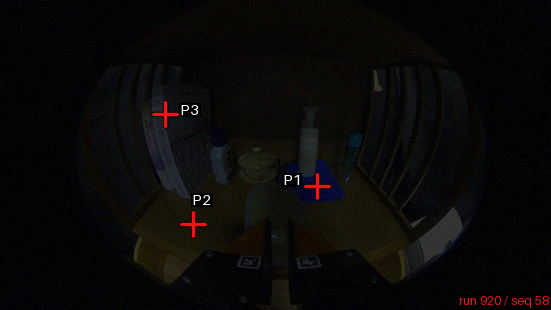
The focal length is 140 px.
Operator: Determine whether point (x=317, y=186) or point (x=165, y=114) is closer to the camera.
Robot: Point (x=165, y=114), by the look of it.
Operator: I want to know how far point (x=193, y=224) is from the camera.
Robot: Point (x=193, y=224) sits about 0.193 m away.
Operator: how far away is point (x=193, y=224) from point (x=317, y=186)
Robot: About 0.264 m, straight-line.
